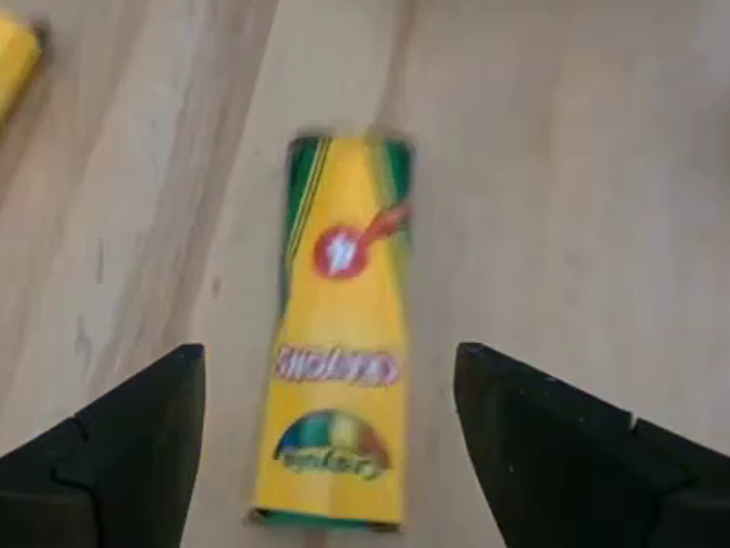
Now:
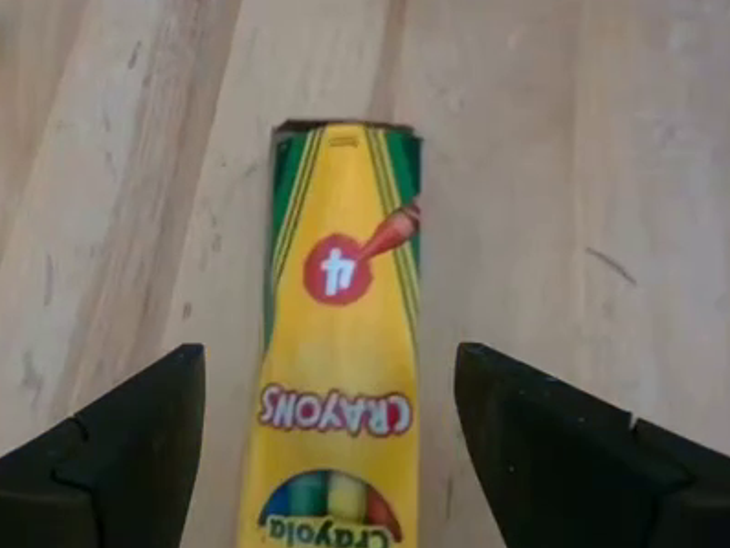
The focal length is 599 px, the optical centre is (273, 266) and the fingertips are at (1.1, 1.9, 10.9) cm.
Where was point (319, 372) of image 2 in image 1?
[324, 335]
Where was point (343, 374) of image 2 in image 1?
[344, 336]
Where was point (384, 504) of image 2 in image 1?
[376, 437]
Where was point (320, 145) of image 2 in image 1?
[327, 154]
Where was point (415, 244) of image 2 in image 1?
[408, 231]
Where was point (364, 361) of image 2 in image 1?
[361, 326]
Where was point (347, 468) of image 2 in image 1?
[346, 409]
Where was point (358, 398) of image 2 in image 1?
[356, 354]
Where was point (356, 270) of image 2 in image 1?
[356, 254]
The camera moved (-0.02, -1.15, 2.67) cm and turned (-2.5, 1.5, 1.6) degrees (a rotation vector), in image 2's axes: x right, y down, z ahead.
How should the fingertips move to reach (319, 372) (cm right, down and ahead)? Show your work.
In image 1: (324, 335)
Lens distortion: small
Without the rotation = (324, 335) rotated by (2.5, -1.5, -1.6) degrees = (310, 307)
Parallax in y = 307 - 372 = -65 px
Pixels from centre = 307 - 266 = 41 px
Depth = (focal length · move down - pixels from centre · move ahead) / parallax = (599 · (-1.15) - 41 · 2.67) / (-65) = (-688.85 - 109.47) / (-65) = -798.32 / (-65) = 12.3 cm
Right of the camera = (x - centre x) · depth / focal length = (319 - 273) · 12.3 / 599 = 0.9 cm
Down from the camera = (y - centre y) · depth / focal length = (372 - 266) · 12.3 / 599 = 2.2 cm
Offset = (right, down, depth) - fingertips = (0.9, 2.2, 12.3) - (1.1, 1.9, 10.9) = (-0.2, 0.3, 1.4) cm
Between the fingers? maybe
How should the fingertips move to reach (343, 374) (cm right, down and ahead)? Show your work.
In image 1: (344, 336)
Lens distortion: small
Without the rotation = (344, 336) rotated by (2.5, -1.5, -1.6) degrees = (329, 308)
Parallax in y = 308 - 374 = -66 px
Pixels from centre = 308 - 266 = 42 px
Depth = (focal length · move down - pixels from centre · move ahead) / parallax = (599 · (-1.15) - 42 · 2.67) / (-66) = (-688.85 - 112.14) / (-66) = -800.99 / (-66) = 12.1 cm
Right of the camera = (x - centre x) · depth / focal length = (343 - 273) · 12.1 / 599 = 1.4 cm
Down from the camera = (y - centre y) · depth / focal length = (374 - 266) · 12.1 / 599 = 2.2 cm
Offset = (right, down, depth) - fingertips = (1.4, 2.2, 12.1) - (1.1, 1.9, 10.9) = (0.3, 0.3, 1.2) cm
Between the fingers? maybe
